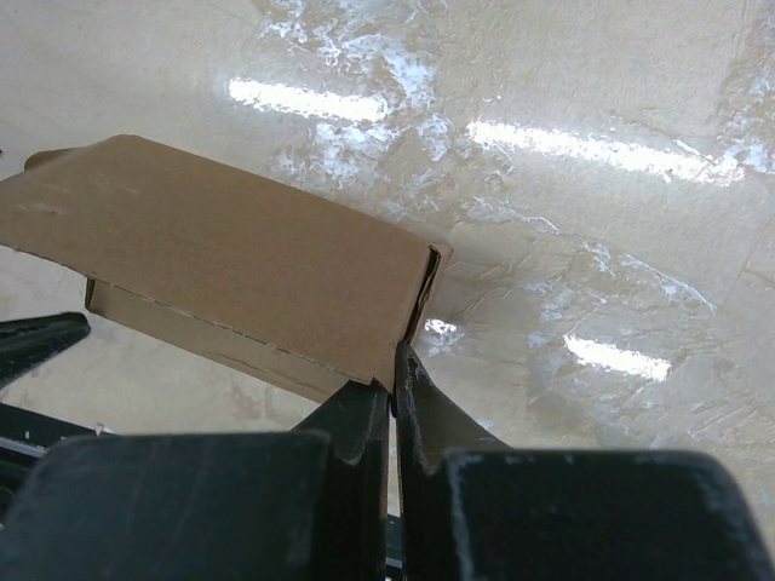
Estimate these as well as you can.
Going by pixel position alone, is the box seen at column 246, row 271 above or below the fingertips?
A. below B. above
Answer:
B.
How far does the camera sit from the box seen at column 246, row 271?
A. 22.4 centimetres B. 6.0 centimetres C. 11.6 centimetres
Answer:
C.
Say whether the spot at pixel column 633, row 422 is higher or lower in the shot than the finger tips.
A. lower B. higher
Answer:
A.
